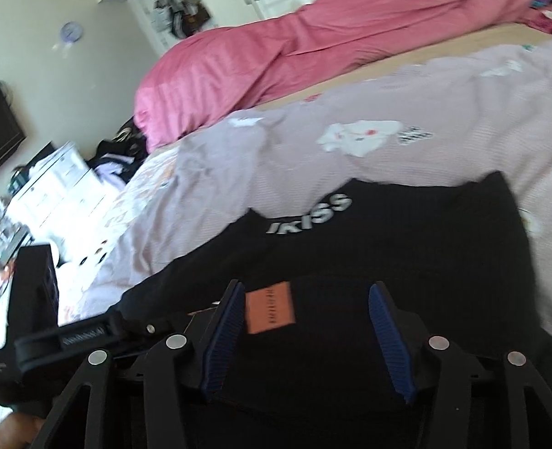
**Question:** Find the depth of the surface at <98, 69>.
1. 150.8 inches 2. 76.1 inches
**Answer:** 2

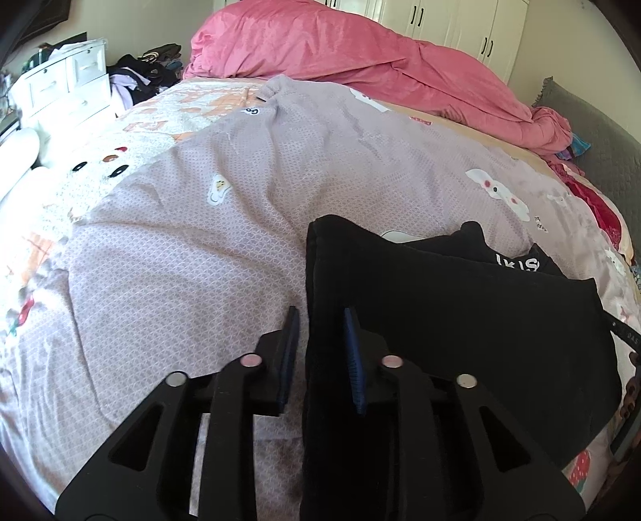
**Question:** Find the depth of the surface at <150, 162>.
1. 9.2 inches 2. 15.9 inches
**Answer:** 1

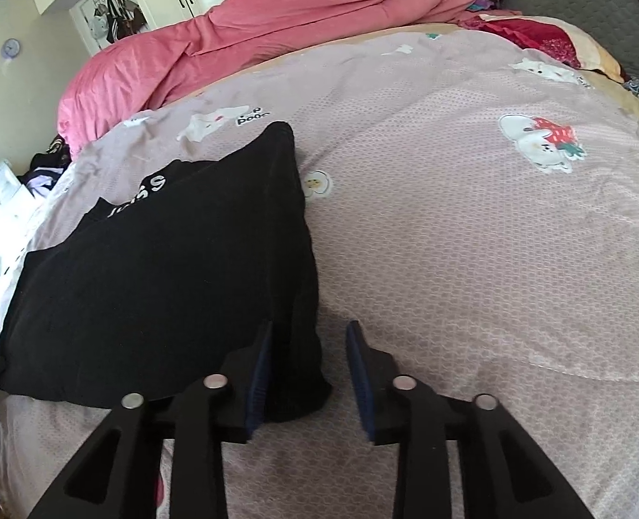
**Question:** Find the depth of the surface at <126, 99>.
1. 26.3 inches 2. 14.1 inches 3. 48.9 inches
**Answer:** 1

